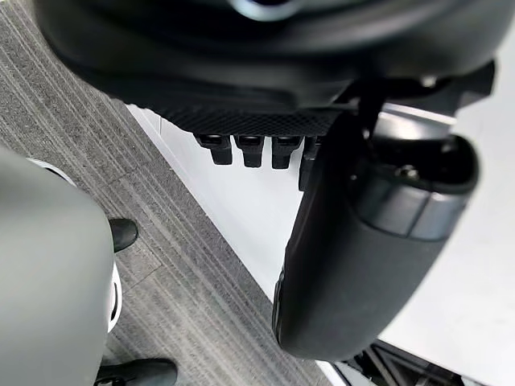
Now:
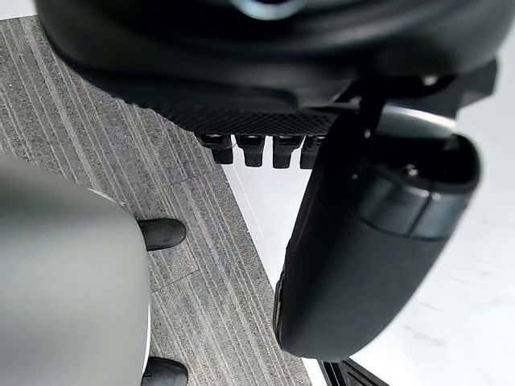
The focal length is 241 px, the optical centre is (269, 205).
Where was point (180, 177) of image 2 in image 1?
[117, 173]
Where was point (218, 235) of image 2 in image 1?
[175, 225]
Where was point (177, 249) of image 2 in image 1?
[133, 249]
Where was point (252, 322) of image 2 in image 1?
[231, 302]
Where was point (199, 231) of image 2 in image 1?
[152, 226]
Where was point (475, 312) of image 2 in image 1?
hidden
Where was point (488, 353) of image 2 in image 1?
hidden
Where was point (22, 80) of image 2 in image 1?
out of view
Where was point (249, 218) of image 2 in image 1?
[201, 201]
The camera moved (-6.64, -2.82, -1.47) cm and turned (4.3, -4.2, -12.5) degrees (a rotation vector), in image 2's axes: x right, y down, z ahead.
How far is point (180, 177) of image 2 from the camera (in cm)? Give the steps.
In image 1: (117, 173)
Lens distortion: small
Corrected for the turn = (117, 173) rotated by (-4.3, 4.2, 12.5) degrees = (150, 164)
Disparity in x = 150 - 180 = -30 px
Pixels from centre = 150 - 269 = -119 px
Depth = (focal length · move right - pixels from centre · move ahead) / disparity = (241 · (-6.64) - (-119) · (-1.47)) / (-30) = (-1600.24 - 174.93) / (-30) = -1775.17 / (-30) = 59.2 cm
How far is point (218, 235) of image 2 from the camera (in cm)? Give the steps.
In image 1: (175, 225)
Lens distortion: small
Corrected for the turn = (175, 225) rotated by (-4.3, 4.2, 12.5) degrees = (190, 224)
Disparity in x = 190 - 218 = -28 px
Pixels from centre = 190 - 269 = -79 px
Depth = (focal length · move right - pixels from centre · move ahead) / disparity = (241 · (-6.64) - (-79) · (-1.47)) / (-28) = (-1600.24 - 116.13) / (-28) = -1716.37 / (-28) = 61.3 cm
